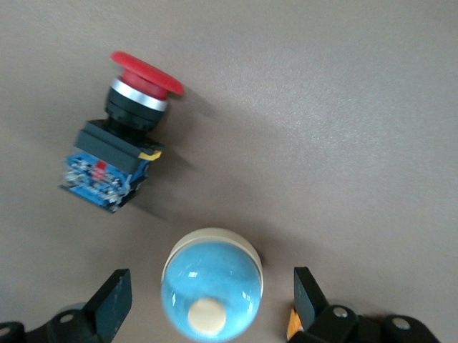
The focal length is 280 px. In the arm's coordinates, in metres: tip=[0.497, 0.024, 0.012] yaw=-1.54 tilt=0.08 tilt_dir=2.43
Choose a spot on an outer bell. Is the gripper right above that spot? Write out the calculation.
Outer bell: at (212, 286)
Where the gripper would land: (212, 273)
Offset right in the image ≈ 0.002 m
Offset up in the image ≈ 0.003 m
Image right, in the arm's axes = (cos(yaw), sin(yaw)) = (cos(-1.54), sin(-1.54)) = (0.031, -1.000)
Image up, in the arm's axes = (-sin(yaw), cos(yaw)) = (1.000, 0.031)
Move = offset right * image right + offset up * image up = 0.002 * (0.031, -1.000) + 0.003 * (1.000, 0.031) = (0.003, -0.002) m
Target = tip + move = (0.497, 0.024) + (0.003, -0.002) = (0.500, 0.022) m
Length of the move = sqrt(0.003^2 + (-0.002)^2) = 0.004 m
Lined up (within 0.02 m)? 0.004 < 0.02, so yes
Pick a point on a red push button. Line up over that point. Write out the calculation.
Red push button: at (126, 143)
Where the gripper would land: (212, 273)
Offset right in the image ≈ -0.040 m
Offset up in the image ≈ 0.078 m
Image right, in the arm's axes = (cos(yaw), sin(yaw)) = (cos(-1.54), sin(-1.54)) = (0.031, -1.000)
Image up, in the arm's axes = (-sin(yaw), cos(yaw)) = (1.000, 0.031)
Move = offset right * image right + offset up * image up = -0.040 * (0.031, -1.000) + 0.078 * (1.000, 0.031) = (0.077, 0.042) m
Target = tip + move = (0.497, 0.024) + (0.077, 0.042) = (0.574, 0.066) m
Length of the move = sqrt(0.077^2 + 0.042^2) = 0.088 m
Lined up already (within 0.02 m)? 0.088 >= 0.02, so no
